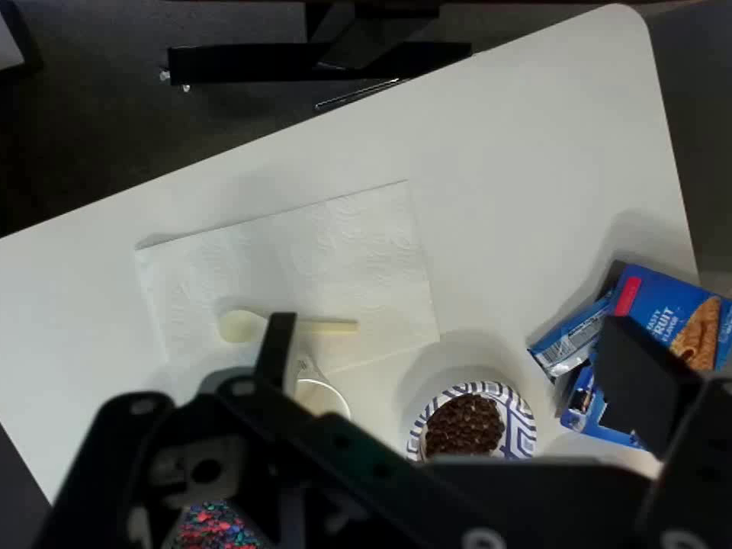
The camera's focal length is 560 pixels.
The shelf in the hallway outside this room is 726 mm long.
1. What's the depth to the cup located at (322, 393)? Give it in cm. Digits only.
59.0
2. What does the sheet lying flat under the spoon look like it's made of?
It looks like it's made of soft, embossed paper, like a paper towel.
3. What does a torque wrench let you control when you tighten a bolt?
It lets you control how much twisting force is applied to the bolt.
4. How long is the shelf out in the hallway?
The hallway shelf is 726 mm long.
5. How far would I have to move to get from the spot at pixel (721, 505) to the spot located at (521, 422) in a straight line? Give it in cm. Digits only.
60.4
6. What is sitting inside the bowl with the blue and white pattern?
A pile of small, dark brown pieces is in the patterned bowl.
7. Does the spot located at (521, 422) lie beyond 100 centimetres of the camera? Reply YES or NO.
NO
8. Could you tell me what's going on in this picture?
A dark gripper is seen above a white table that holds a pale spoon on a paper sheet, a cup, a patterned bowl of small dark brown pieces and some blue snack packaging.
